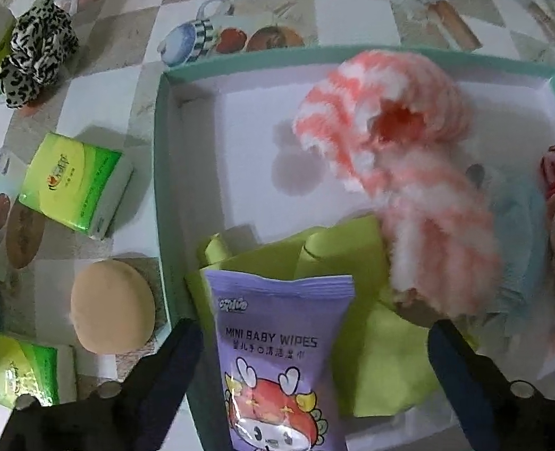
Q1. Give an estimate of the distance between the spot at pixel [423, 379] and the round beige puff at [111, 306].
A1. Around 15.0 centimeters.

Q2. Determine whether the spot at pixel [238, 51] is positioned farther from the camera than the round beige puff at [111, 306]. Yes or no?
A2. Yes.

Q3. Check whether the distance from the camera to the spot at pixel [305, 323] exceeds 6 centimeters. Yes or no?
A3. Yes.

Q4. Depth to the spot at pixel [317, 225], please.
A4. Around 16.5 centimeters.

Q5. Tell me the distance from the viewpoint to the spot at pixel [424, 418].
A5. Around 14.1 centimeters.

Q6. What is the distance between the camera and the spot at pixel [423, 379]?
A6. Around 11.8 centimeters.

